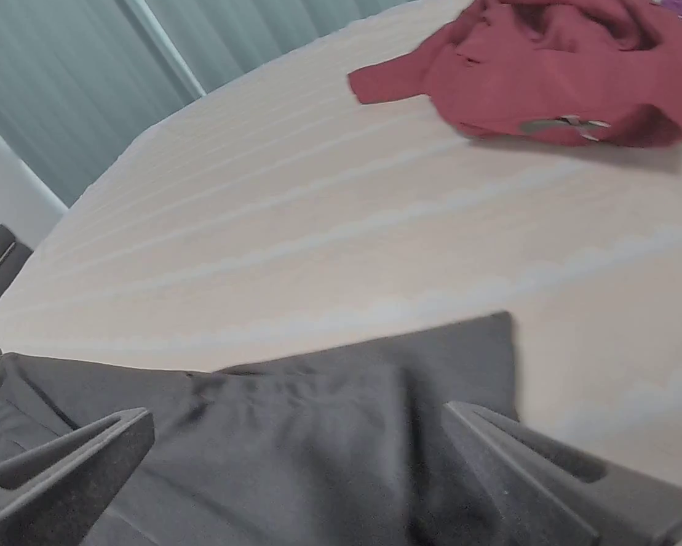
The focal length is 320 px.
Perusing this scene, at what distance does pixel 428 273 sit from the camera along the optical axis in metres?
0.194

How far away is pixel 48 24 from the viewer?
38.39 inches

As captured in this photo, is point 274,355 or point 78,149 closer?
point 274,355

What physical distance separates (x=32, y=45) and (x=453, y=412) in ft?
7.940

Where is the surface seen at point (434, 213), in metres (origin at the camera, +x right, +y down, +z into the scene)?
(0.067, -0.041, 0.222)

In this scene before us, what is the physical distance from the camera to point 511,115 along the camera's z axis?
0.196m

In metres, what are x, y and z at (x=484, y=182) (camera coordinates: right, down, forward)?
(0.107, -0.064, 0.222)

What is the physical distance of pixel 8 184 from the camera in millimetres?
1404

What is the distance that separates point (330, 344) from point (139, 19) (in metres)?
1.817

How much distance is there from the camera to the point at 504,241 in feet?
0.613

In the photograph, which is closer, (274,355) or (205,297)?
(274,355)

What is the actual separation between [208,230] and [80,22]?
1875 millimetres

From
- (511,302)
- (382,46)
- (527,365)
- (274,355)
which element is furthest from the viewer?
(382,46)

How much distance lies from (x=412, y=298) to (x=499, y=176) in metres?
0.118

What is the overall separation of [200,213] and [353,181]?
0.202m

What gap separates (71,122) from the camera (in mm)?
1457

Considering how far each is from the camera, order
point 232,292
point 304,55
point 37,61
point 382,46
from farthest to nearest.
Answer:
point 37,61, point 304,55, point 382,46, point 232,292

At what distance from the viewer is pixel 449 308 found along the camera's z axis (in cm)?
17.4

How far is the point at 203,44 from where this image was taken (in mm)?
1183

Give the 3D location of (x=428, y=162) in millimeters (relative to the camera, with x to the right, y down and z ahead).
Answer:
(76, -92, 260)

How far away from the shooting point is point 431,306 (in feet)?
0.589

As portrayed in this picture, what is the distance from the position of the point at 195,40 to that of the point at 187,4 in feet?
0.589

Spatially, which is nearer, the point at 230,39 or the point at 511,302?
the point at 511,302
